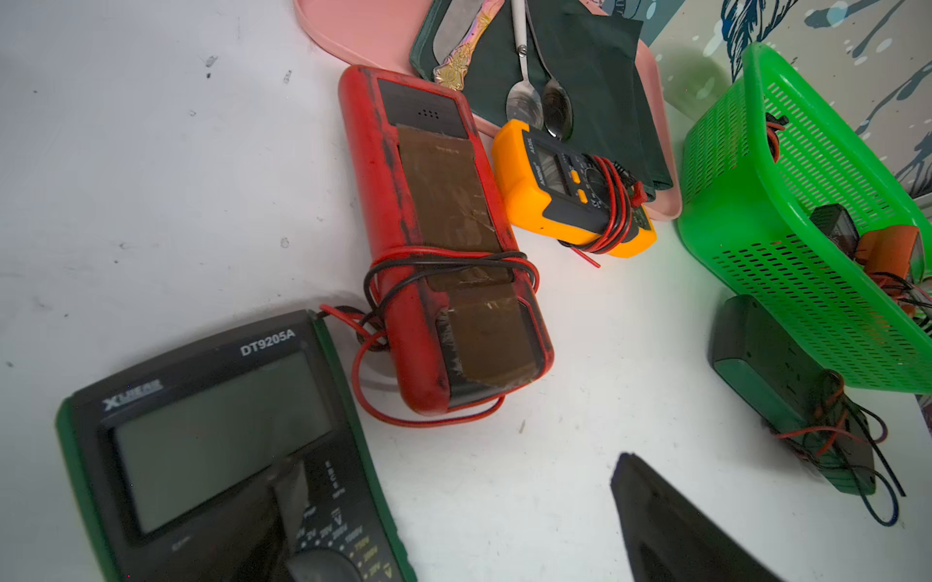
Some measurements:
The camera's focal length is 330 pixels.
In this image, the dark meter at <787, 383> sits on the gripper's right.
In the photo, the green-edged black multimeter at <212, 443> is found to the left of the gripper.
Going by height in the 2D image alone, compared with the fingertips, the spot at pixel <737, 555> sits lower.
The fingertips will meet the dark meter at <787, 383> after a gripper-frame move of 28 cm to the right, 11 cm down and 15 cm forward.
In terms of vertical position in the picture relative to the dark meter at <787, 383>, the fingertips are further down.
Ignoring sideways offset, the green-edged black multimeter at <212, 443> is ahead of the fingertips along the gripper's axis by 2 cm.
